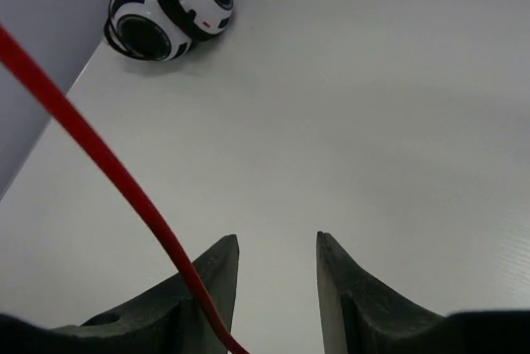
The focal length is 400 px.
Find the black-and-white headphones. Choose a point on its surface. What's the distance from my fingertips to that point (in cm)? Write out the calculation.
Where the fingertips would meet: pixel (276, 243), depth ≈ 14.9 cm
Black-and-white headphones: pixel (172, 3), depth ≈ 43.4 cm
Forward = object depth - fingertip depth = 43.4 - 14.9 = 28.5 cm
Right of the fingertips ≈ -12.4 cm
Down from the fingertips ≈ -22.4 cm
Straight-line distance = √(forward² + right² + down²) = √(28.5² + (-12.4)² + (-22.4)²) = 38.3 cm
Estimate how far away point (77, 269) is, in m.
0.445
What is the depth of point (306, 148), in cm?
37.3
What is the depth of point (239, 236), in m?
0.366
